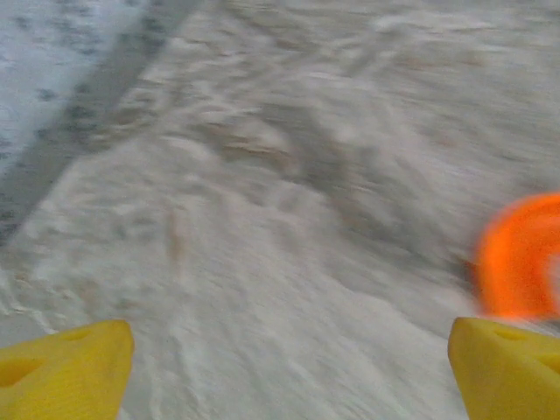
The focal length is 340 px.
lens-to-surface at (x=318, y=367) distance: 192 millimeters.
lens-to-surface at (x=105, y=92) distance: 293 millimeters.
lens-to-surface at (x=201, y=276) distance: 222 millimeters.
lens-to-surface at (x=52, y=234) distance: 250 millimeters.
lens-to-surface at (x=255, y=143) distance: 252 millimeters.
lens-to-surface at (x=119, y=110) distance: 283 millimeters.
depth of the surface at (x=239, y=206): 236 millimeters.
